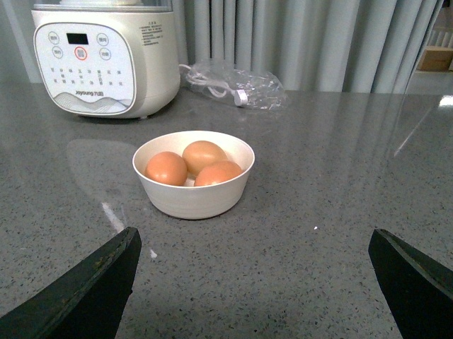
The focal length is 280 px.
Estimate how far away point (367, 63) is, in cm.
66.2
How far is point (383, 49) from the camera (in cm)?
65.0
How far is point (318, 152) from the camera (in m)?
0.399
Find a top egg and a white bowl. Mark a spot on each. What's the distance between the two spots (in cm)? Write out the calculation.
Top egg: pixel (202, 153), depth ~ 29.6 cm
White bowl: pixel (186, 201), depth ~ 24.2 cm
Gap across the image ~ 4.6 cm
Depth gap = 29.6 - 24.2 = 5.4 cm
Distance = sqrt(gap across the image**2 + depth gap**2) = sqrt(4.6**2 + 5.4**2) = 7.1 cm
